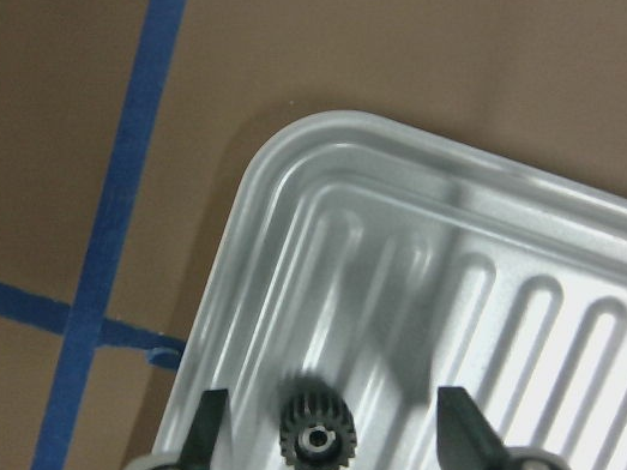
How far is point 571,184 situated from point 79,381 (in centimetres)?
15.3

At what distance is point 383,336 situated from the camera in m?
0.16

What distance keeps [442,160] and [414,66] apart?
0.03 metres

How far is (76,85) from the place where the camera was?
15.4 cm

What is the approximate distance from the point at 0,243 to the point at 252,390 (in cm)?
8.6

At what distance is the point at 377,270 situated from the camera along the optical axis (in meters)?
0.16

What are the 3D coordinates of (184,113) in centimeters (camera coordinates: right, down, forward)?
(-3.7, -3.5, 15.6)

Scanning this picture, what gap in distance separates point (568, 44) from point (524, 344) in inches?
3.36

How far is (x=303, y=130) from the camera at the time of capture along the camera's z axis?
14.7 centimetres

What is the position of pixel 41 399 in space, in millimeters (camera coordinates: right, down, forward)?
(-82, 50, 167)

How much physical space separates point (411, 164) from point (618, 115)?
0.194 ft

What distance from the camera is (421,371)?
166 mm

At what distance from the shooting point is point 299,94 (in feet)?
0.51

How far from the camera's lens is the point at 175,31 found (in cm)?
15.3

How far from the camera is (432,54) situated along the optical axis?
0.506 feet

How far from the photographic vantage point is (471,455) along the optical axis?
12.9cm

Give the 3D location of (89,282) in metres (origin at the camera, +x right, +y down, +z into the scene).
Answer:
(-0.066, 0.014, 0.163)
